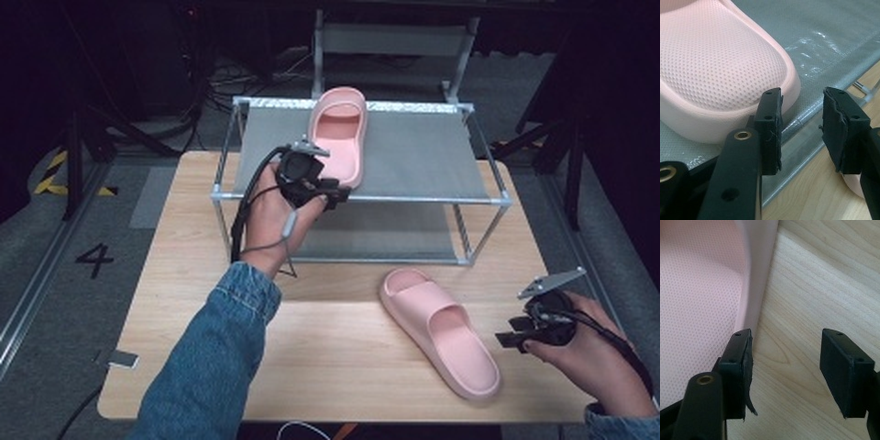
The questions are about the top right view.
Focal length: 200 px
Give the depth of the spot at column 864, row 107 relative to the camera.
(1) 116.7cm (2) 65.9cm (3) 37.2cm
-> (3)
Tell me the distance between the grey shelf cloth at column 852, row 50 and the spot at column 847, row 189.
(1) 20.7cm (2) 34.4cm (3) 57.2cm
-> (1)
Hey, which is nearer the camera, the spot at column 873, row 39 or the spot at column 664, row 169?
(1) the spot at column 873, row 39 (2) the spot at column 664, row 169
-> (2)
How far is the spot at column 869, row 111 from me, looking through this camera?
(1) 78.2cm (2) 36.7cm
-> (2)
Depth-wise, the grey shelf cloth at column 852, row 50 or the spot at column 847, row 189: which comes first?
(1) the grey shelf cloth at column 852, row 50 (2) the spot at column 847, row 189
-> (1)
